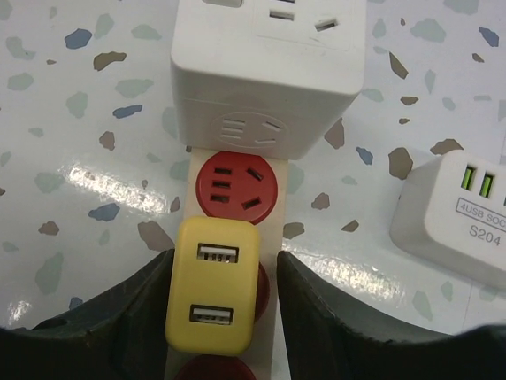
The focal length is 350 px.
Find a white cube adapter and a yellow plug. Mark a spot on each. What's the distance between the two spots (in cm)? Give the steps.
White cube adapter: pixel (267, 71), depth ≈ 10.1 cm
Yellow plug: pixel (211, 301), depth ≈ 10.2 cm
Gap across the image ≈ 6.9 cm
Depth gap = 10.2 - 10.1 = 0.1 cm
Straight-line distance = sqrt(gap across the image^2 + depth gap^2) = sqrt(6.9^2 + 0.1^2) = 6.9 cm
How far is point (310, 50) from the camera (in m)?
0.103
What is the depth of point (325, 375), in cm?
7.7
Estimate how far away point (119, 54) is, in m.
0.198
